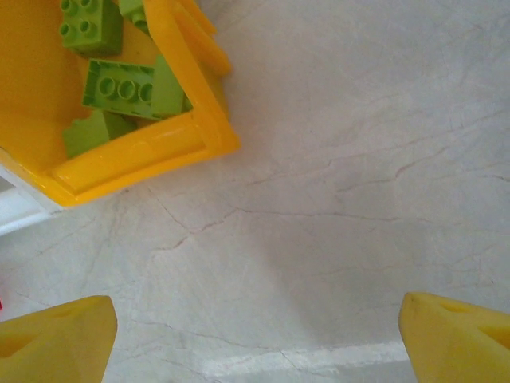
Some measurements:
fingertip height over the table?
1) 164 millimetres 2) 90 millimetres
2
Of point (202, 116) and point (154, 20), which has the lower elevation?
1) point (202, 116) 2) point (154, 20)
1
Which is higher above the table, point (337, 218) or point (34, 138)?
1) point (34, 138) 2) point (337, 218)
1
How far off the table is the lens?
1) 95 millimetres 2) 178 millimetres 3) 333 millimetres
2
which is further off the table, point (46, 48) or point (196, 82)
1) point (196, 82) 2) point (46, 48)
1
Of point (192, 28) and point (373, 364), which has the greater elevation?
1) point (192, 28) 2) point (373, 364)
1
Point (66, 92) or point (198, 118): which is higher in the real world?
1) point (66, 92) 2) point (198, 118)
2
